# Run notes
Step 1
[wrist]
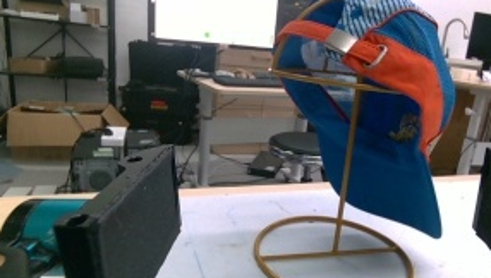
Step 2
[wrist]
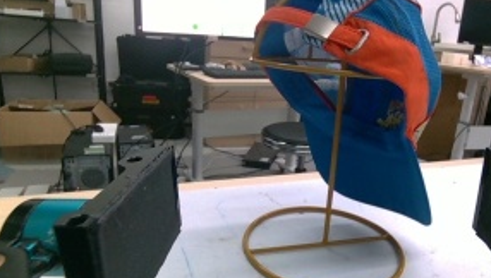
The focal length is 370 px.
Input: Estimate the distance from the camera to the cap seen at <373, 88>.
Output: 0.36 meters
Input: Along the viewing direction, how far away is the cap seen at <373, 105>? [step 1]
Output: 0.37 meters
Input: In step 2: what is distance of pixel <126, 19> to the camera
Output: 2.92 meters
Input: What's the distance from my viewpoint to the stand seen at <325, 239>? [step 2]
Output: 0.36 meters
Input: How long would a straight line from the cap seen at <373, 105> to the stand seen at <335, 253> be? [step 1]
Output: 0.15 meters
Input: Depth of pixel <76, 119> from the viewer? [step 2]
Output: 2.32 meters
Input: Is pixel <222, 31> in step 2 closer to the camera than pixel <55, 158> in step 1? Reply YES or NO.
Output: YES
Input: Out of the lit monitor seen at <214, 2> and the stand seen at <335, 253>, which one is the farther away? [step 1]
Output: the lit monitor
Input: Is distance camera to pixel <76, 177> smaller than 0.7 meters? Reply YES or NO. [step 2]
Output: NO
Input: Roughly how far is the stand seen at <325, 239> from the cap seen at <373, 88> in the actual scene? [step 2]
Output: 0.16 meters
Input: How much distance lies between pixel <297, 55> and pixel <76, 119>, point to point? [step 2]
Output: 2.22 meters
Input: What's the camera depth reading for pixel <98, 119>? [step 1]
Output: 2.36 meters
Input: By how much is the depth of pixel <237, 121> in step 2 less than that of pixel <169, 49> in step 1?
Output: 0.84 meters
